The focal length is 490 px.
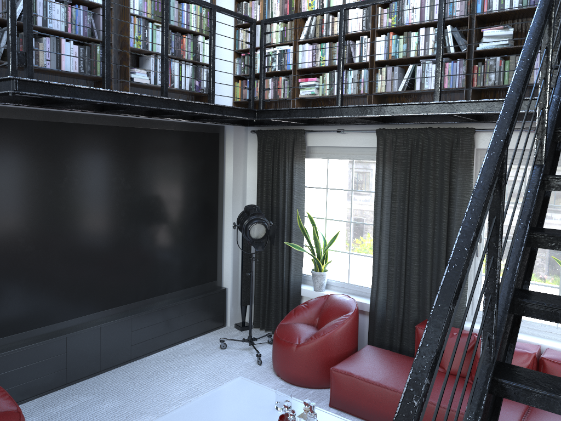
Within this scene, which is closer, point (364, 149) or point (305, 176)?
point (364, 149)

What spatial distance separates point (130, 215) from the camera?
15.7 ft

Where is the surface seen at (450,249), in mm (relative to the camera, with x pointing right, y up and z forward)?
(1542, -533, 4415)

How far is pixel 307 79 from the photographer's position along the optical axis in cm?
503

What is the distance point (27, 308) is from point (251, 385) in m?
1.97

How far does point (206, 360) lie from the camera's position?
493 centimetres

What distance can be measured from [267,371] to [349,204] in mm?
1914

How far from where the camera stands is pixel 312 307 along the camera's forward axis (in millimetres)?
4966

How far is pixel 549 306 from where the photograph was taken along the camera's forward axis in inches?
53.6

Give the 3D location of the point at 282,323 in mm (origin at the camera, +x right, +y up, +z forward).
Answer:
(19, -1340, 4926)

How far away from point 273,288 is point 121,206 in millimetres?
1966

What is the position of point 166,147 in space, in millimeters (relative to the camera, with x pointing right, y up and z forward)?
(-1200, 460, 5099)

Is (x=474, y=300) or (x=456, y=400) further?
(x=474, y=300)

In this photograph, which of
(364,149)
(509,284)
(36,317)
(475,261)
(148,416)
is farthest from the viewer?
(364,149)

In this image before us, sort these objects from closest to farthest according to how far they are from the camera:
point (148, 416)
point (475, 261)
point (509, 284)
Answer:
1. point (509, 284)
2. point (148, 416)
3. point (475, 261)

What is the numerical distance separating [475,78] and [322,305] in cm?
260

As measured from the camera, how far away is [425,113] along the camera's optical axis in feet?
11.9

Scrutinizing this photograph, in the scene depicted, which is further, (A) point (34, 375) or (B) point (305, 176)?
(B) point (305, 176)

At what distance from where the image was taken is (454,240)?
4.33 meters

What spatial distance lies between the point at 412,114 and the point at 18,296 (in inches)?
137

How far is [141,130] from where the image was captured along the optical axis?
15.9ft

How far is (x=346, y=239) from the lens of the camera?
5.32 m

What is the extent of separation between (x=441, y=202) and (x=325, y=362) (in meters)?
1.78
